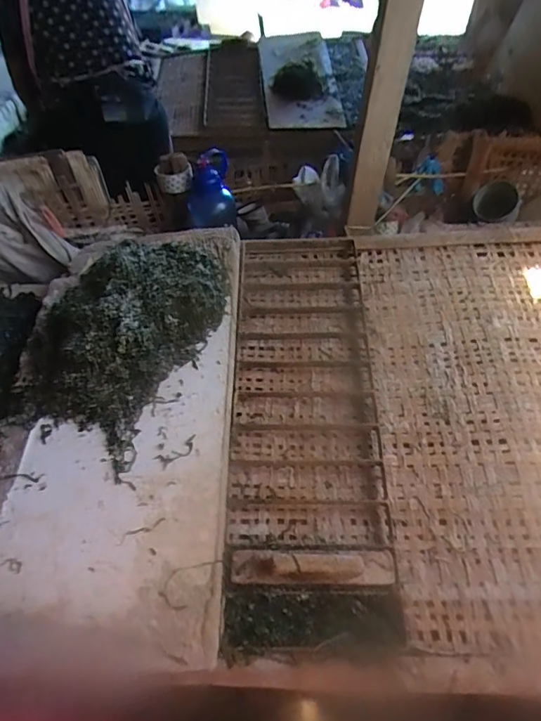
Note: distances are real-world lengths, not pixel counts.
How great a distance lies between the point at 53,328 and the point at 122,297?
0.13 meters

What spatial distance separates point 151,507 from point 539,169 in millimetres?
1240

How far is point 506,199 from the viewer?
115.2 cm

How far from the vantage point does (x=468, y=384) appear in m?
0.77

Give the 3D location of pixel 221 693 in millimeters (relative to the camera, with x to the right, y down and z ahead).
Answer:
(-118, 804, 1120)

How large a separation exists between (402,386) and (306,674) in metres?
0.45

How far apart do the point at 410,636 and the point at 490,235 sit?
76.7cm

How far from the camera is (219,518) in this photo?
61.9 centimetres

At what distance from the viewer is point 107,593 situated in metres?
0.58

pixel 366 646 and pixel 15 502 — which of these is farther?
pixel 15 502

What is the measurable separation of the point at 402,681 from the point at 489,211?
1070 millimetres

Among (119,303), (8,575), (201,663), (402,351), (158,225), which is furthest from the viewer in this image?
(158,225)

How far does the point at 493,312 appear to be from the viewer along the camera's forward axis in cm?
84.7

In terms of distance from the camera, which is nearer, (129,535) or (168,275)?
(129,535)

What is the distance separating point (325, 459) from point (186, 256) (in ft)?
1.43

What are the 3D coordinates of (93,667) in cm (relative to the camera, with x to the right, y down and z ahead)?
(-20.2, 35.0, 52.9)

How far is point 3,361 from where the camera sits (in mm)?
800

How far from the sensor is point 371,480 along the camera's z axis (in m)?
0.70

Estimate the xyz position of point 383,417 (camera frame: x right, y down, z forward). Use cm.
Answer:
(18.4, 9.3, 75.6)

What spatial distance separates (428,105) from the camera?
1949mm

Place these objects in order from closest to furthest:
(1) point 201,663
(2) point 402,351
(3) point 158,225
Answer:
(1) point 201,663
(2) point 402,351
(3) point 158,225

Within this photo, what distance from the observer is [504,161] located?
1170mm
